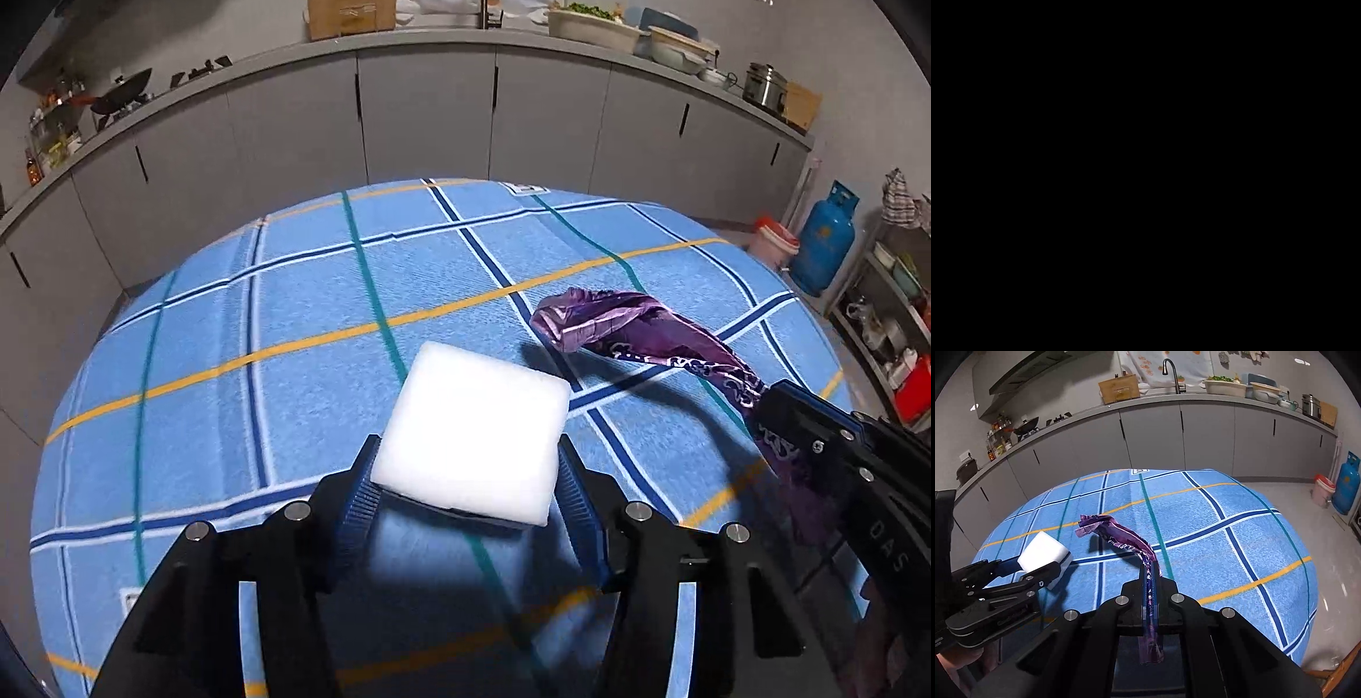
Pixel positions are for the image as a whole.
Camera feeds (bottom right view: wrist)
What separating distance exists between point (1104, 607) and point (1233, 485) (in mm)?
243

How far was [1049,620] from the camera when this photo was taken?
13.8 centimetres

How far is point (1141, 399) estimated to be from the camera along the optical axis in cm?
86.5

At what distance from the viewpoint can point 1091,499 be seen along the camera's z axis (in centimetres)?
29.3

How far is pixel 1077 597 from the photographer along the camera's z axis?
0.522 ft

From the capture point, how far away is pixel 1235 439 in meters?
1.014

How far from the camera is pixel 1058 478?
51.87 inches

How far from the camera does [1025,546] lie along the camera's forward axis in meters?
0.230

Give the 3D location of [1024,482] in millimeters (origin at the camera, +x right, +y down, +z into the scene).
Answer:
(-1257, -457, 1327)

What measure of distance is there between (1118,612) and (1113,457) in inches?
50.56

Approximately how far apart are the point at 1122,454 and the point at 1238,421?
950 mm

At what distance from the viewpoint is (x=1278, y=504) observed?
101.6 centimetres

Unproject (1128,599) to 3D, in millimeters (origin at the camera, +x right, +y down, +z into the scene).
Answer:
(-9, 39, 81)

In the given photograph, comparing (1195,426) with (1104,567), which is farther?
(1195,426)

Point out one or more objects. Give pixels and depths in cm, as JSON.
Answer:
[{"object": "purple wrapper", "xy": [1119, 535], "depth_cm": 16.5}]

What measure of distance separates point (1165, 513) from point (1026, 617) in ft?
0.642

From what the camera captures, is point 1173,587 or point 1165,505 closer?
point 1173,587

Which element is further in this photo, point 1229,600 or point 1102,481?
point 1102,481
